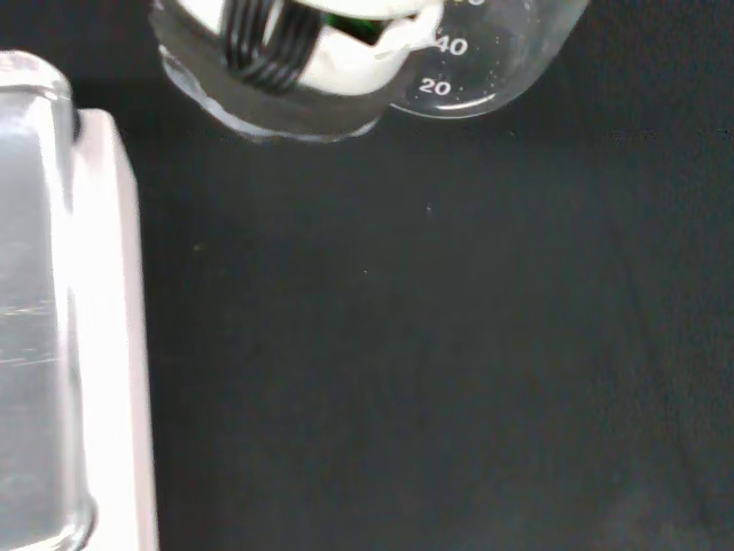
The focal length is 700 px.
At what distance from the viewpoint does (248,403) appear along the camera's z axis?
0.885ft

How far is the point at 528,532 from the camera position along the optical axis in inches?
10.66

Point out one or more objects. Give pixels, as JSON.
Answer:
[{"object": "beaker", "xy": [487, 63]}]

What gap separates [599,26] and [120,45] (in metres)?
0.236

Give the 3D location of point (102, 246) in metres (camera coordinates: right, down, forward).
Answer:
(-0.084, -0.010, 0.222)

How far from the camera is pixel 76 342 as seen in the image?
20.6 cm

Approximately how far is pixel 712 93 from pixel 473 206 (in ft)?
0.492

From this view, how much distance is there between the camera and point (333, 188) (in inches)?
12.09

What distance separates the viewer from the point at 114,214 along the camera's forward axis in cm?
22.6

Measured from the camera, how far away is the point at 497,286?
0.997 feet

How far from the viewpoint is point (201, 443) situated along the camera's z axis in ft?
0.860

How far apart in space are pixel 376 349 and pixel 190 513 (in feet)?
0.303

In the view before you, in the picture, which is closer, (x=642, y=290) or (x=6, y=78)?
(x=6, y=78)

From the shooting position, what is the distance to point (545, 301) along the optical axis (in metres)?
0.306

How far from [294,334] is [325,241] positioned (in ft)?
0.141

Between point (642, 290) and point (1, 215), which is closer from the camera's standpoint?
point (1, 215)

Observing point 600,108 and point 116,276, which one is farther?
point 600,108

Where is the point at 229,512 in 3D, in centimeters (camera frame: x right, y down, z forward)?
(-5.1, 8.6, 25.5)
